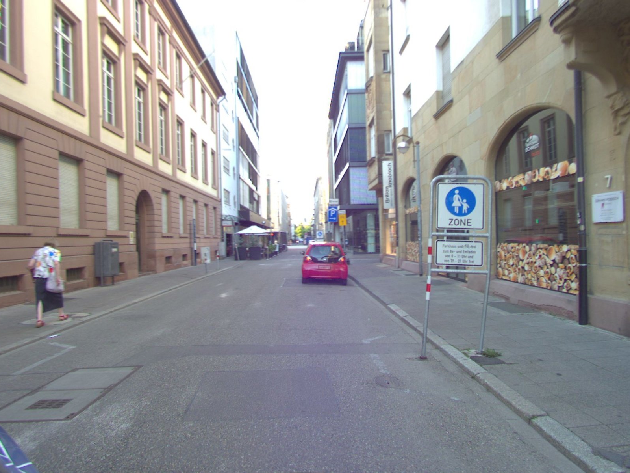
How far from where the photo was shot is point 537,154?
7534 mm

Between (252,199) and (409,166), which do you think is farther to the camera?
(252,199)

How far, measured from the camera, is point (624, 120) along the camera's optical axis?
206 inches

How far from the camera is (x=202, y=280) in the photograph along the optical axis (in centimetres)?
1688

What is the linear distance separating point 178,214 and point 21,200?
12188 millimetres

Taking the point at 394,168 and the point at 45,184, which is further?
the point at 394,168

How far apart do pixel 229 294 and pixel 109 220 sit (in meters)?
6.58

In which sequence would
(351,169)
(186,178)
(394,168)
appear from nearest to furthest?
(394,168), (186,178), (351,169)

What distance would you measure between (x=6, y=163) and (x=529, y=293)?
1215 cm

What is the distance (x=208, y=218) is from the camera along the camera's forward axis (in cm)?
2874

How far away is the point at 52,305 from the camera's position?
24.5 feet

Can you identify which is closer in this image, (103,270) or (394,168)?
(103,270)

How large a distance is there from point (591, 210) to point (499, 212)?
2054mm

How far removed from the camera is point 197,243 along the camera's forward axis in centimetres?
2563

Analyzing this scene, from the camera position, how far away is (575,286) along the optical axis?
666cm

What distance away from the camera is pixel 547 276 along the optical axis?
290 inches

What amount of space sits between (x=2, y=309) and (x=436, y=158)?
12292mm

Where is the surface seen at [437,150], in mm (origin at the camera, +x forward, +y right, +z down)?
(12271, 3790, -2591)

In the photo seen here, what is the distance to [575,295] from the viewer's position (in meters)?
6.70

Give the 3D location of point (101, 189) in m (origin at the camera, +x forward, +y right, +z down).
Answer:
(13.41, -7.42, -1.57)

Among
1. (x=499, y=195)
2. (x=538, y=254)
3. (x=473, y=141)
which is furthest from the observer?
(x=473, y=141)

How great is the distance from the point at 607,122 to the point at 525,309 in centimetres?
350

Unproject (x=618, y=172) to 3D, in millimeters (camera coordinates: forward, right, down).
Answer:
(5437, 4106, -838)
